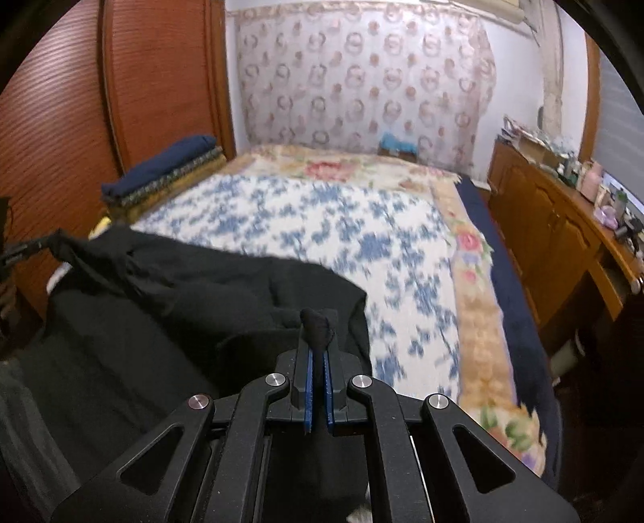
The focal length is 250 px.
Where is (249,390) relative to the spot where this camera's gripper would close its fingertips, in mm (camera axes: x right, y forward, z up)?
(-21, -60, -2)

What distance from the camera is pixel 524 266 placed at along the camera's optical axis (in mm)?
1133

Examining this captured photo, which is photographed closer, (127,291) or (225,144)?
(127,291)

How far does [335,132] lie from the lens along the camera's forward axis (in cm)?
200.1

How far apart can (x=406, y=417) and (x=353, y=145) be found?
2.311m

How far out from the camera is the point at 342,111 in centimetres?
185.8

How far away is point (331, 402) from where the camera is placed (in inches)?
2.78

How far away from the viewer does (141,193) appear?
0.398m

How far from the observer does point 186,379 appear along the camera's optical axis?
183 millimetres

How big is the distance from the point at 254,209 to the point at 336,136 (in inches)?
77.26

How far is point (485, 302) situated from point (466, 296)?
2.54 inches

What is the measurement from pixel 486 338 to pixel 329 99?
2123 millimetres

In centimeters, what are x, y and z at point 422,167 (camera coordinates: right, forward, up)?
(66.7, 135.3, 62.3)

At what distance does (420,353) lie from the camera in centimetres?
21.4

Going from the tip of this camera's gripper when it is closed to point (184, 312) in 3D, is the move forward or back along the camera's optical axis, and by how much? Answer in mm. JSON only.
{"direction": "forward", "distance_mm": 64}

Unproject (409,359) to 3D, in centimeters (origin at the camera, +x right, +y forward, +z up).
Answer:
(8.9, 21.1, -8.6)

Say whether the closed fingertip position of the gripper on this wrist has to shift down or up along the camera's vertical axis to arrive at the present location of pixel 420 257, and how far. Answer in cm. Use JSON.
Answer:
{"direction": "up", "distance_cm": 5.0}

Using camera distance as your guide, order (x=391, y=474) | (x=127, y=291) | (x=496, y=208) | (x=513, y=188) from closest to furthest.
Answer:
1. (x=391, y=474)
2. (x=127, y=291)
3. (x=513, y=188)
4. (x=496, y=208)

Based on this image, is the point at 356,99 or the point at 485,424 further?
the point at 356,99

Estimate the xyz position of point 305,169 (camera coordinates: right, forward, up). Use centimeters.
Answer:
(-5.0, 129.7, 53.7)

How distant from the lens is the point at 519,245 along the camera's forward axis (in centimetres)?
122.1

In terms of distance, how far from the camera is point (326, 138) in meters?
2.063

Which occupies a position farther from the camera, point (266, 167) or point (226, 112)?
point (226, 112)

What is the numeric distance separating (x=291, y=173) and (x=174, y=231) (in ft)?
3.227

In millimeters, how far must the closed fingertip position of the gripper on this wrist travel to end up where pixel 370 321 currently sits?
131

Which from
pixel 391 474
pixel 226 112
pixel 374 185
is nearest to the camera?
pixel 391 474

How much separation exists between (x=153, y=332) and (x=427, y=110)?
7.432 feet
